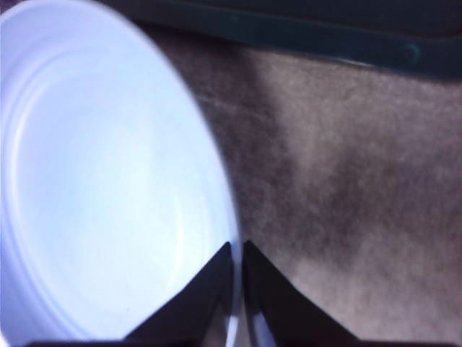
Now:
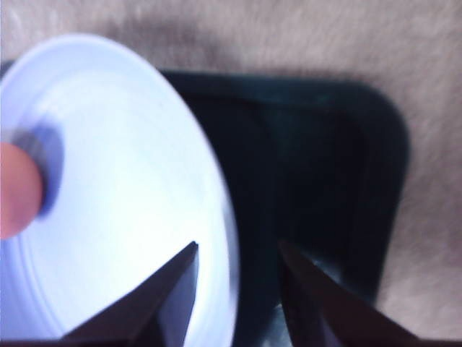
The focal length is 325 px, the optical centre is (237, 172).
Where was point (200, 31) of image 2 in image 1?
out of view
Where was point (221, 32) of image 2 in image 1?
out of view
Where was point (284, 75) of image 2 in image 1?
out of view
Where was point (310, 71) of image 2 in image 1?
out of view
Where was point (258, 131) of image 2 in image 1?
out of view
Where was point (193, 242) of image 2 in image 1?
on the gripper
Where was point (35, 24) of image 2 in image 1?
out of view
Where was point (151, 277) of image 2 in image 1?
on the gripper
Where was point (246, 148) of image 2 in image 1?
out of view
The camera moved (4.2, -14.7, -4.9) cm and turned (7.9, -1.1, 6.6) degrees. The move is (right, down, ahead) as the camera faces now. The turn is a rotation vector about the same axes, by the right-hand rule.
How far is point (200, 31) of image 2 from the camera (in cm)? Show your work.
Same point in image 1: out of view, so can't triangulate
Depth by eye ≈ 15.0 cm
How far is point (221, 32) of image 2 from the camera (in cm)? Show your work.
Same point in image 1: out of view, so can't triangulate
Depth by eye ≈ 14.5 cm
